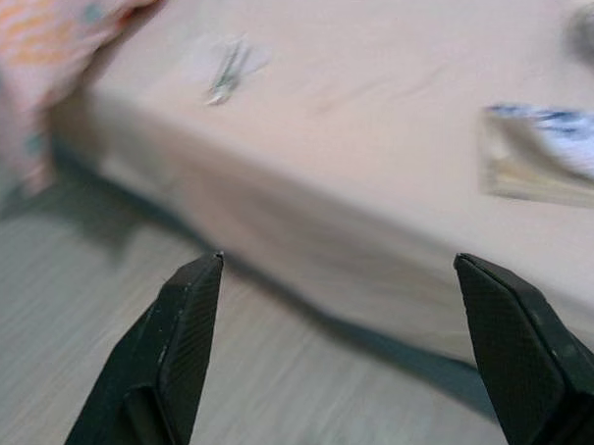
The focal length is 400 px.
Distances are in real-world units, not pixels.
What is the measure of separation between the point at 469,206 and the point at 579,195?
0.110m

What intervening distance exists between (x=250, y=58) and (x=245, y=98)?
4.10 inches

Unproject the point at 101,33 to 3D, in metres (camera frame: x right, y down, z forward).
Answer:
(-0.315, -0.305, 0.646)

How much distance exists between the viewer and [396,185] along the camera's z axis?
1.547ft

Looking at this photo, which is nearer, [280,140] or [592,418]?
[592,418]

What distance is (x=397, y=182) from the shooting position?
473 millimetres

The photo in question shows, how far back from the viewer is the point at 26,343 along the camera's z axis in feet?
2.901

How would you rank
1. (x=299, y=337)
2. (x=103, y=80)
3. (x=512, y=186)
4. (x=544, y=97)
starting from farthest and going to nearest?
(x=299, y=337), (x=103, y=80), (x=544, y=97), (x=512, y=186)

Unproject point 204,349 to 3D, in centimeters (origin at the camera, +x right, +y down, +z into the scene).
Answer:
(-2.1, 2.9, 9.2)

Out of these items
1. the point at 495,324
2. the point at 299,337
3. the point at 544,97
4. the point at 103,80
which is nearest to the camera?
the point at 495,324

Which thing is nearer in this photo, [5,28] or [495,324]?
[495,324]

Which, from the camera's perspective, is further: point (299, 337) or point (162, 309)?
point (299, 337)

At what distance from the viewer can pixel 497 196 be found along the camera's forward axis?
44.3cm

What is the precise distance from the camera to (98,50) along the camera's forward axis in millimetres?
718

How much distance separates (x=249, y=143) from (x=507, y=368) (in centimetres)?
49.0

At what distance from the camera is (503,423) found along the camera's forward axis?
0.277 feet

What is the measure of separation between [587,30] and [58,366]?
1101mm

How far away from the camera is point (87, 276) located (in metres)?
0.959

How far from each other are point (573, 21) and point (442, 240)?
42.7 cm

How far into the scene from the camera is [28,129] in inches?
22.42

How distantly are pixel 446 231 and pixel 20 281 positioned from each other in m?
0.998

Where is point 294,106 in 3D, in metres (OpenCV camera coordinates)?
(-0.004, -0.168, 0.578)

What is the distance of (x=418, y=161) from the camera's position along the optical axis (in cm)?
48.9
